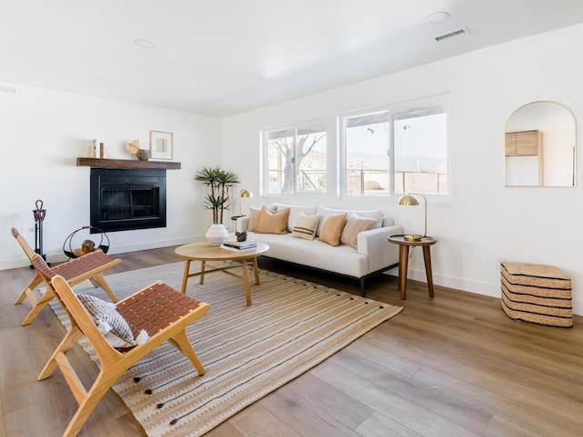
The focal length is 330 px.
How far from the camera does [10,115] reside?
4447 mm

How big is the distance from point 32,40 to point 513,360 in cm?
480

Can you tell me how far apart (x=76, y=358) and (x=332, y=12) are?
3.15m

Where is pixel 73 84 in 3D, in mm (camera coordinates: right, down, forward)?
(-2986, -1837, 4456)

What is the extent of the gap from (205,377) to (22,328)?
1.78 metres

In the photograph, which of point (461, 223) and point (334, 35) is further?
point (461, 223)

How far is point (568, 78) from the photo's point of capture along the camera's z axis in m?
2.87

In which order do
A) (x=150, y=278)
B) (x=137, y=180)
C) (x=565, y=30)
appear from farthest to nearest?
(x=137, y=180) → (x=150, y=278) → (x=565, y=30)

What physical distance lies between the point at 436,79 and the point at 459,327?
105 inches

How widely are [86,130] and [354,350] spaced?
5.13 m

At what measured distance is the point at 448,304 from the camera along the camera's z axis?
3137mm

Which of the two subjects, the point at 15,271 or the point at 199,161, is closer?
the point at 15,271

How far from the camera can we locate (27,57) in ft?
11.6

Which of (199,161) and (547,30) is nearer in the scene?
(547,30)

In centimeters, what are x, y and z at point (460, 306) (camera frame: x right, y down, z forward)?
(159, 83, 307)

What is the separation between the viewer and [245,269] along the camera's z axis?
3.18m

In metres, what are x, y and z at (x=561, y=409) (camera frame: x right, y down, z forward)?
(1.37, 0.97, 1.66)

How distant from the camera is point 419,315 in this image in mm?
2879

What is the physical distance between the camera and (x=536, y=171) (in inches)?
120

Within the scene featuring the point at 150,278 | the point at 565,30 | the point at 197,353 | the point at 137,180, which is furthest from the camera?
the point at 137,180

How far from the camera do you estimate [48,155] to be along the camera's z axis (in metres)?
4.78

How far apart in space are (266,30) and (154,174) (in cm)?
377

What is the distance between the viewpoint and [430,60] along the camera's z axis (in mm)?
3611
